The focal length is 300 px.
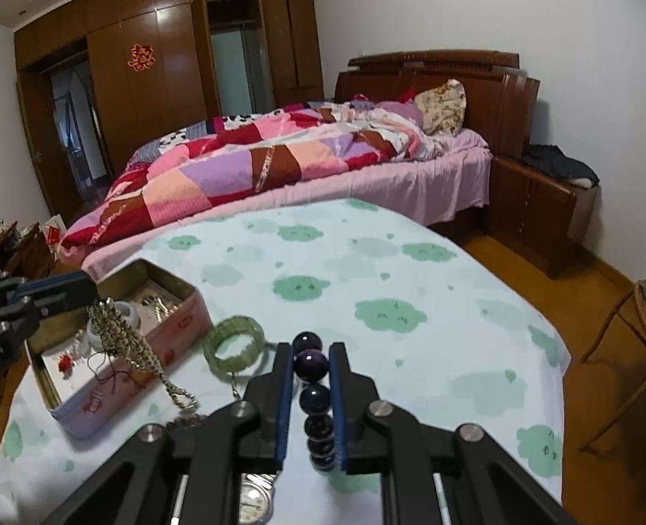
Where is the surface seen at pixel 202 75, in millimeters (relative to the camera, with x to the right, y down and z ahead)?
(-1265, -2050, 2598)

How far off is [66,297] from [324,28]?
3.83 m

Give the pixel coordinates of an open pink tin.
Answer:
(170,329)

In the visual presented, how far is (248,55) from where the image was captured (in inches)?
123.95

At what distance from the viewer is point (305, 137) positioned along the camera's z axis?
1223mm

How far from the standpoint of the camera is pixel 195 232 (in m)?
0.47

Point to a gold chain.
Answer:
[131, 343]

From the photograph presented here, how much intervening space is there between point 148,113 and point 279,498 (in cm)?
349.0

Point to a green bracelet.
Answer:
[234,341]

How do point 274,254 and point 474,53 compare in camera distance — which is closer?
point 274,254

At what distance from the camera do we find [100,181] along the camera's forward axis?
3.54 m

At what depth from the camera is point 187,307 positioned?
262mm

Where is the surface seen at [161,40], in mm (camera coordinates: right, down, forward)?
(-1653, -2402, 2168)

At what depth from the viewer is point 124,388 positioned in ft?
0.68

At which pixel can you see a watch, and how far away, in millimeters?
(255, 499), 147 millimeters

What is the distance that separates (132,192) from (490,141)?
1.77 meters

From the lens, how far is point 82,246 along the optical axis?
78.4 centimetres

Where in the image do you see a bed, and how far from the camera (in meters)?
(316, 158), 1.108 meters

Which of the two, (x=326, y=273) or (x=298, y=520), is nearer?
(x=298, y=520)

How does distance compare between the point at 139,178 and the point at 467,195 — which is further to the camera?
the point at 467,195

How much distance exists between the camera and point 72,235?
0.76 metres

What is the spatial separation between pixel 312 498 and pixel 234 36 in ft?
14.73
